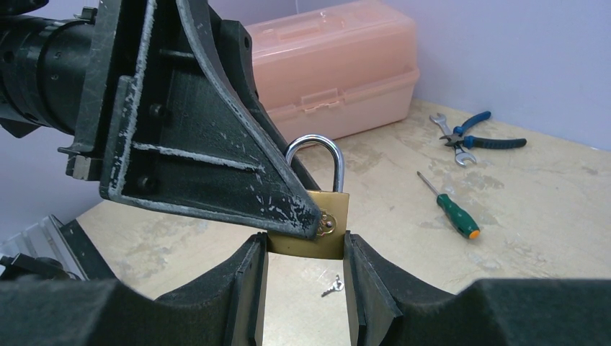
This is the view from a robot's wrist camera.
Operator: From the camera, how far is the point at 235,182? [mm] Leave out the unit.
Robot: 131
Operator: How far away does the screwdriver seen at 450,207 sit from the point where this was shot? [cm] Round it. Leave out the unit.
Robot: 48
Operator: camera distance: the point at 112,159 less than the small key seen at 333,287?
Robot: yes
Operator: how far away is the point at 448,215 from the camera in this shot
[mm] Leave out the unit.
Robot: 485
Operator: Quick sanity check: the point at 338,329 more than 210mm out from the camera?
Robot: yes
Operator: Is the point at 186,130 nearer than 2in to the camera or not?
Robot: no
